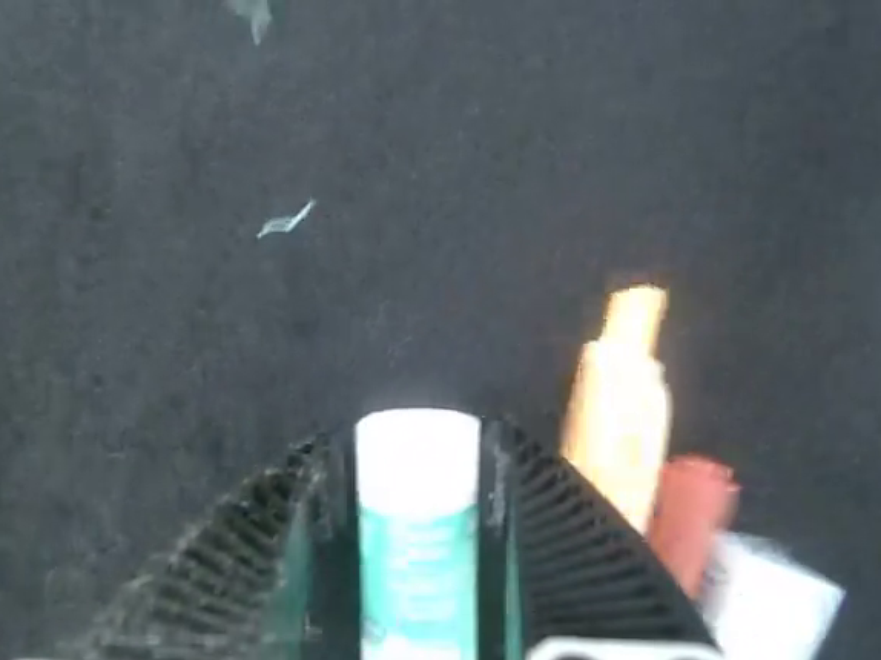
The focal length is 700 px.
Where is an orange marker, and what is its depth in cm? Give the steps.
Position in the image: (619, 401)
Opposite edges: (571, 391), (671, 414)
Span in pixels = √((671 − 571)² + (414 − 391)²) = 103 px
Real span ≈ 1.8 cm
Distance = focal length × real span ÷ span in pixels = 700 × 1.8 ÷ 103 = 12.2 cm
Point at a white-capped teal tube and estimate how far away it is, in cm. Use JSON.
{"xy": [418, 536], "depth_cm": 11.5}
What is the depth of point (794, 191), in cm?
12.5
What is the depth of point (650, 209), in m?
0.123
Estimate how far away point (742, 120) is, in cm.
12.2
